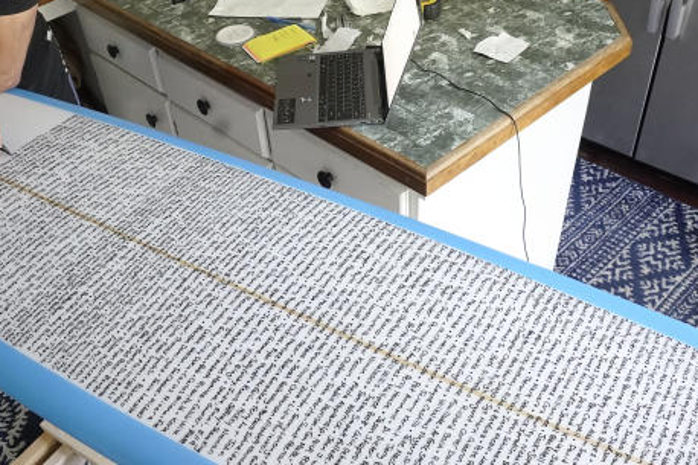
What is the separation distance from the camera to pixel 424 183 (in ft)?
4.80

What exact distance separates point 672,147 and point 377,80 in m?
1.64

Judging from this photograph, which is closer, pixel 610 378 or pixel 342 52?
pixel 610 378

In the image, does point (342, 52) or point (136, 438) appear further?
point (342, 52)

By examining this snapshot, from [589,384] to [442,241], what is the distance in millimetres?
377

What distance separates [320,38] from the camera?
6.32 ft

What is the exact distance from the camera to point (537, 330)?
1.08 meters

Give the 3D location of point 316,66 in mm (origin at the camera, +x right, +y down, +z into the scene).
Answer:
(-75, -399, 1801)

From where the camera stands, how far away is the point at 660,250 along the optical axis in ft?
8.49

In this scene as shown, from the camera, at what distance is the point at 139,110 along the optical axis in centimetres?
245

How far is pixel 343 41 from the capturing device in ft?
6.20

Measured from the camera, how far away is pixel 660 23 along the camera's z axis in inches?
103

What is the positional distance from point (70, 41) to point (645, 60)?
213 centimetres

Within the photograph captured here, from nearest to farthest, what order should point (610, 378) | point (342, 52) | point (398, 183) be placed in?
1. point (610, 378)
2. point (398, 183)
3. point (342, 52)

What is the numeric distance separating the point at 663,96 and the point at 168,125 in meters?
1.83

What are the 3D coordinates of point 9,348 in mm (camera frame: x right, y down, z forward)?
(-534, 186, 1158)

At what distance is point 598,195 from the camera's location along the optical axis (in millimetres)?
2864

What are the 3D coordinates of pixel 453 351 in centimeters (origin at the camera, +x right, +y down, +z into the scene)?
(16, 18, 105)

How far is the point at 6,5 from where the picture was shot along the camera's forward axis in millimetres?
1771

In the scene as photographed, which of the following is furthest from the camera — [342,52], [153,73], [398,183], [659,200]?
[659,200]

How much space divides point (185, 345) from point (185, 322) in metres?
0.05

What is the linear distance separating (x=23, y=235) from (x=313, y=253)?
0.54 m
